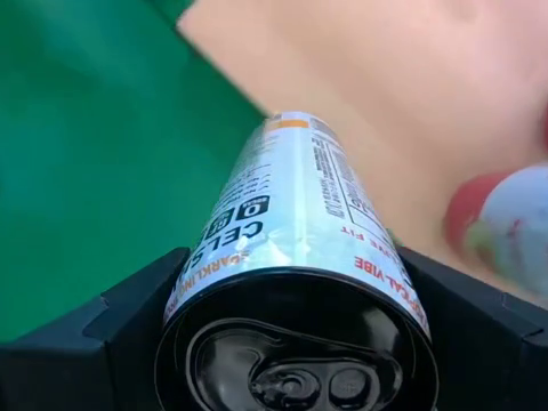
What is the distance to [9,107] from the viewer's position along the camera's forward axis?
33.0 cm

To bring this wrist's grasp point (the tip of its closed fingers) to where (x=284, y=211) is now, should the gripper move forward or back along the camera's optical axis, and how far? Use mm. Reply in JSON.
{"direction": "back", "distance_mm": 24}

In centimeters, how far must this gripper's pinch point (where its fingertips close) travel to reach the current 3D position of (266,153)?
4.0

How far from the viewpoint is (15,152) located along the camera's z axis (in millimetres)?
330

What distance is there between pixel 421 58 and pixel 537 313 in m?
0.221

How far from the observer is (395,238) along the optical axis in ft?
0.832

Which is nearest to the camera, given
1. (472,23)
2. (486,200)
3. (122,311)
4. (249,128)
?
(122,311)

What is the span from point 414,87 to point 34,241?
339 mm

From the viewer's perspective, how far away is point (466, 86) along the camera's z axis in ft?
0.807

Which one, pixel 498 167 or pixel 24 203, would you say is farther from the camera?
pixel 24 203

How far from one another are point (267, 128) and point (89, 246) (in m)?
0.240

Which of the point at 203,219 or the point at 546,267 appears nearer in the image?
the point at 546,267

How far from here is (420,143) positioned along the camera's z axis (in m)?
0.251

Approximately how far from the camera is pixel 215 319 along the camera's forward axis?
0.227 ft

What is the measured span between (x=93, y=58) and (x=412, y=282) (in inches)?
13.14

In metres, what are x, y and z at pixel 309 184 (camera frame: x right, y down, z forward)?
(0.009, -0.005, 0.098)

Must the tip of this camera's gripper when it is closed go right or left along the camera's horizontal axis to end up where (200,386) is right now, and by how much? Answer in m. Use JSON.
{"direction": "left", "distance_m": 0.022}

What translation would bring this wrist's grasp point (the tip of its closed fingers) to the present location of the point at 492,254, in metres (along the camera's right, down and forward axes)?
(0.096, 0.004, 0.069)

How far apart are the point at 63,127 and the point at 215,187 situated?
0.149 m

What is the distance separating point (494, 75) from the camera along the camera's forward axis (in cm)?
24.3

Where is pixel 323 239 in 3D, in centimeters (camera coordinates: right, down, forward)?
(1.0, 0.7, 7.6)

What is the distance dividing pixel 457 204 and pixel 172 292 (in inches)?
8.18

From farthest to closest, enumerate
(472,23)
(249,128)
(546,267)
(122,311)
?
(249,128) → (472,23) → (546,267) → (122,311)

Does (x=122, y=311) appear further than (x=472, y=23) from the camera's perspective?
No

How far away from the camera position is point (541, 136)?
240 millimetres

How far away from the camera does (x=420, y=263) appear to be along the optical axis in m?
0.093

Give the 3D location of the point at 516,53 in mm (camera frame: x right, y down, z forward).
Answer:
(156, -98, 241)
